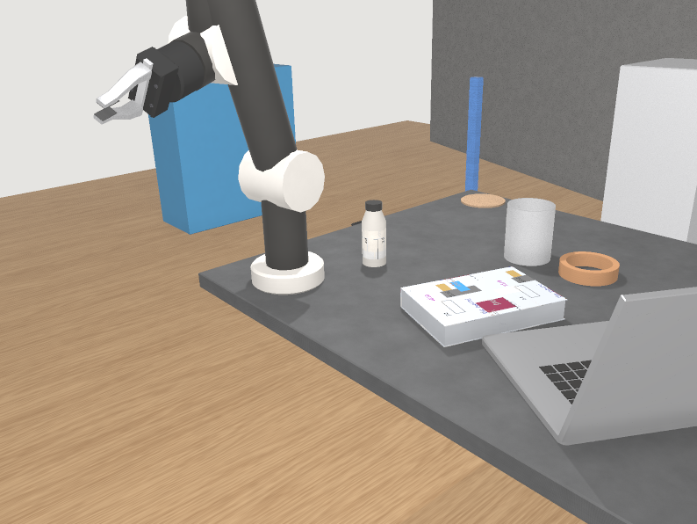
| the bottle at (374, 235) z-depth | 1148 mm. |
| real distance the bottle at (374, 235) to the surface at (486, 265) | 211 mm. |
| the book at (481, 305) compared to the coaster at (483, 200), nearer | The book. |
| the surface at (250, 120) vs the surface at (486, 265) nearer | The surface at (250, 120). |
